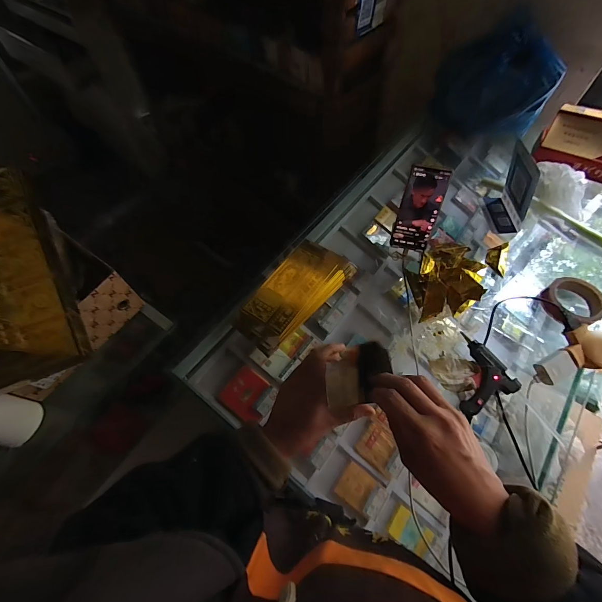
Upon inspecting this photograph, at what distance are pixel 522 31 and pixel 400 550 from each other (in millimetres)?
1049

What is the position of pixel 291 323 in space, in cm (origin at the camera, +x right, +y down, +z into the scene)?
(-1.6, 4.3, 56.7)

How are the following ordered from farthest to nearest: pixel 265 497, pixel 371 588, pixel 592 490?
pixel 592 490
pixel 265 497
pixel 371 588

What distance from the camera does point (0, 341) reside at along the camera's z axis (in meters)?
0.368

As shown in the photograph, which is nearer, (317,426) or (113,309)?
(317,426)

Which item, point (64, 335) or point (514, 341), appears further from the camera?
point (514, 341)

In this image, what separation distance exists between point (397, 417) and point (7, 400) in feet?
1.824

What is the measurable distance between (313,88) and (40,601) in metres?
1.179

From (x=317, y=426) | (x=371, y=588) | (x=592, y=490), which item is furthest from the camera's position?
(x=592, y=490)

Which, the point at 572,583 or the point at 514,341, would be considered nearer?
the point at 572,583

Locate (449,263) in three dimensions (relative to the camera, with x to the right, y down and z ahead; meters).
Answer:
(0.300, -0.075, 0.624)

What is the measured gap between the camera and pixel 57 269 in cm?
46.1

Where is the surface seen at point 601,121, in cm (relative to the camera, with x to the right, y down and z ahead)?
(70.0, -41.6, 73.0)

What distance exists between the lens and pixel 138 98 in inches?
65.14

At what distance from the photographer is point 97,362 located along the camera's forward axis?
2.505 ft

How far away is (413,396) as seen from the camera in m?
0.291

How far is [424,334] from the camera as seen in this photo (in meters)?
0.584

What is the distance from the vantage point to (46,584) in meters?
0.203

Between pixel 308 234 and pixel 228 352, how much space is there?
32.9cm

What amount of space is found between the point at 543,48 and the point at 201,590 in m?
1.146

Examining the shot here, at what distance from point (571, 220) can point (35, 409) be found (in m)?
1.113

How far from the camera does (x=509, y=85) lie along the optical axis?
29.28 inches

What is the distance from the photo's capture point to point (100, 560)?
22.0cm
